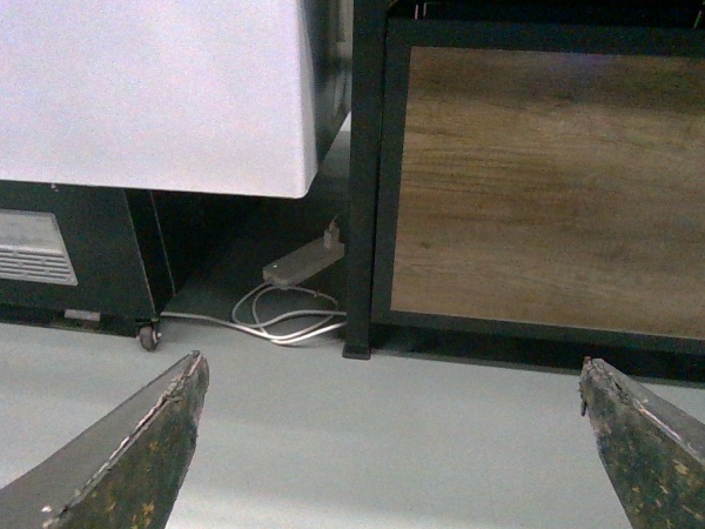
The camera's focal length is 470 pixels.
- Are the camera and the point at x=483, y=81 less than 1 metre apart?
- Yes.
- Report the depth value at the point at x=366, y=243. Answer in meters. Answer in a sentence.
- In this image, the depth of the point at x=366, y=243 is roughly 0.744 metres.
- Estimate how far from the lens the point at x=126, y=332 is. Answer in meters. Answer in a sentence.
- The photo places the point at x=126, y=332 at a depth of 0.902 metres.
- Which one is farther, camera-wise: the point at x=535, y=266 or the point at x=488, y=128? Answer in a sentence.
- Seen from the camera, of the point at x=535, y=266 and the point at x=488, y=128 the further one is the point at x=535, y=266.
